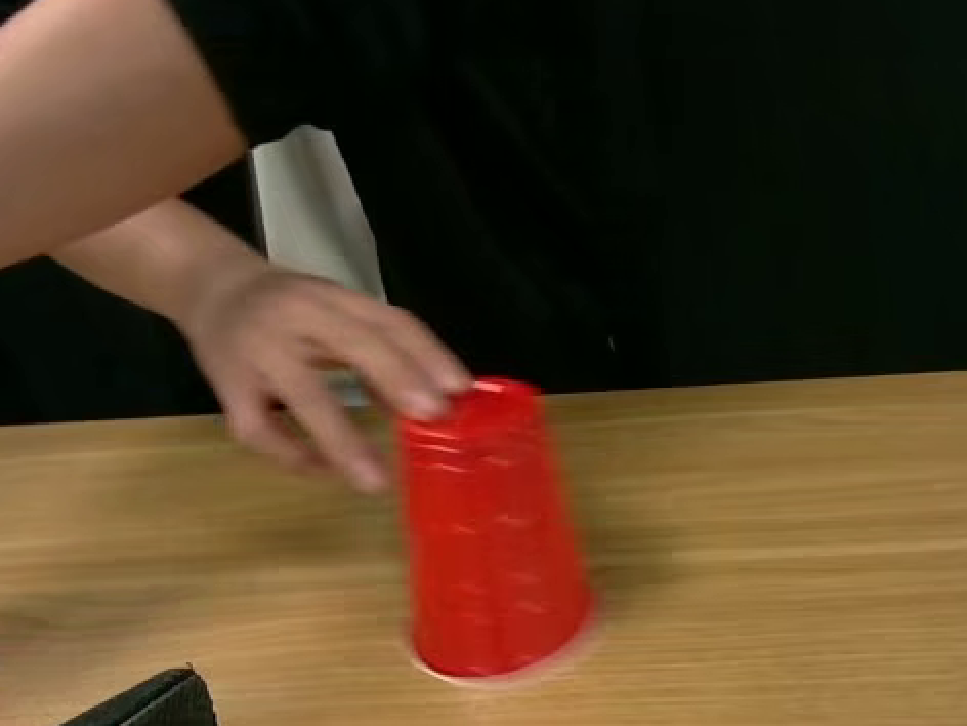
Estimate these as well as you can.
Along the viewing direction, how far away is the cup at [498, 583]? Answer: 34.2 centimetres
Guess the length of the cup at [498, 583]. Answer: 13.4 centimetres
Across, is the cup at [498, 583] bigger than 20 centimetres? Reply YES or NO. Answer: NO
